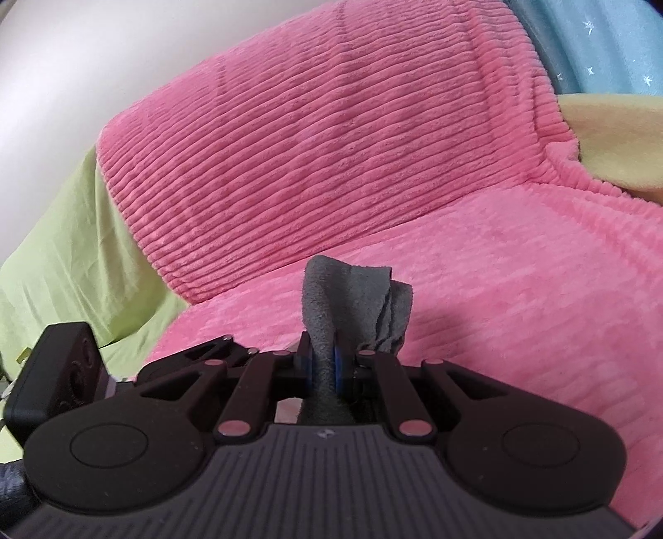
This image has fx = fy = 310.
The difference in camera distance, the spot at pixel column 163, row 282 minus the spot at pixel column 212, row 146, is 165 millimetres.
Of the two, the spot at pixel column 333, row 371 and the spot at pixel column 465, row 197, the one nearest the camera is the spot at pixel column 333, row 371.
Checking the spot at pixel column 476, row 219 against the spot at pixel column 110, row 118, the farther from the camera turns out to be the spot at pixel column 110, row 118.
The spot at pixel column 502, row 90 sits 397 millimetres from the camera.
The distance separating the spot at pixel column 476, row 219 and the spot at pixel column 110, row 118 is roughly 845 millimetres.
